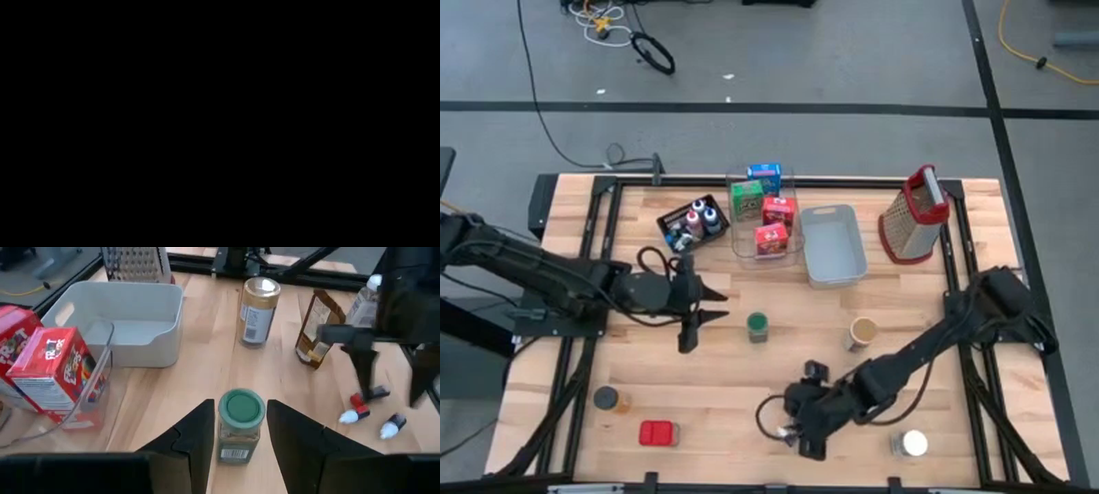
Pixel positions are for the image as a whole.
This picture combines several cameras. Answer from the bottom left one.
the green-capped jar at 240,425 - width	4cm
